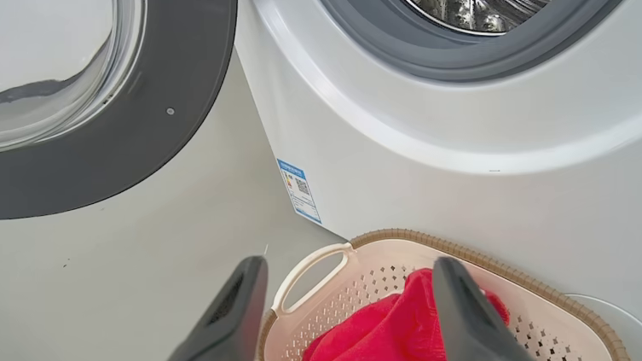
### What depth does the camera see the grey gasket at column 387, row 38 at?
43 centimetres.

### Please tell me the depth of the point at column 68, row 162 as seen from the camera.
47 centimetres.

### Range to the point at column 621, row 21?
27 centimetres.

### Compute the depth of the point at column 399, row 70 in camera coordinates.
43 centimetres.

### Give the depth of the point at column 511, row 230 relative to the camera.
40 centimetres.

### Could you estimate how far the point at column 8, row 351 is from the camera?
69 centimetres.

